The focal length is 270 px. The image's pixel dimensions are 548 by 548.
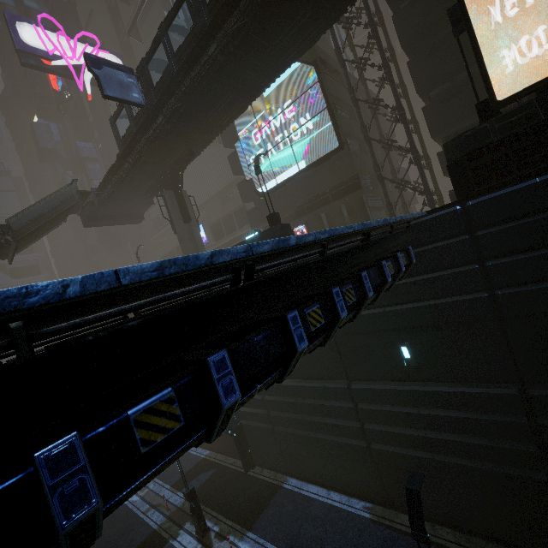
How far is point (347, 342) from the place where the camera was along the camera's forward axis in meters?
12.1

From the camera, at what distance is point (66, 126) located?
63.6 meters

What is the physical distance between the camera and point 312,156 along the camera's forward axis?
2216 cm

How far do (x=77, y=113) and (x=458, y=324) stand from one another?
75027mm

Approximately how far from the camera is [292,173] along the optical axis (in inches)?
931

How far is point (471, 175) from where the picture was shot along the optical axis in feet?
27.5

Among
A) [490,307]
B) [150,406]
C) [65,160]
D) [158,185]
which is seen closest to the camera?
[150,406]

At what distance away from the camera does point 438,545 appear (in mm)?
10391

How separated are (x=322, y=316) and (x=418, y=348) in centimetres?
762

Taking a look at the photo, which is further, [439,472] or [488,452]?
[439,472]

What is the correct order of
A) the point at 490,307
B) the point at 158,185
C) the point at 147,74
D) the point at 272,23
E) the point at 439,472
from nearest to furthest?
the point at 490,307, the point at 439,472, the point at 272,23, the point at 147,74, the point at 158,185

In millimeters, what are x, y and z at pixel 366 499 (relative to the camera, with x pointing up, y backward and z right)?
(-10872, -13203, 4435)

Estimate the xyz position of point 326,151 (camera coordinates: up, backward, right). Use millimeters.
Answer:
(9519, -21375, 4108)

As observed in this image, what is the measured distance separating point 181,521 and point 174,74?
25.3 m

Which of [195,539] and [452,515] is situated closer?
[452,515]

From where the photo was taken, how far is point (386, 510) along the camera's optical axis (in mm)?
12344

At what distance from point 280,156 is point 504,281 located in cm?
2011

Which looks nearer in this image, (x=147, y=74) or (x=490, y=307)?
(x=490, y=307)

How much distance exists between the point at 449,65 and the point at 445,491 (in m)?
21.6

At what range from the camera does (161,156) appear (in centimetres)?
2142

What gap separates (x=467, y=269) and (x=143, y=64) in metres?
21.4

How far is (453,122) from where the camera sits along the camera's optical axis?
16.4 meters

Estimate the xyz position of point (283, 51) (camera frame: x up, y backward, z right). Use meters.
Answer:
(12.30, -15.16, 0.54)
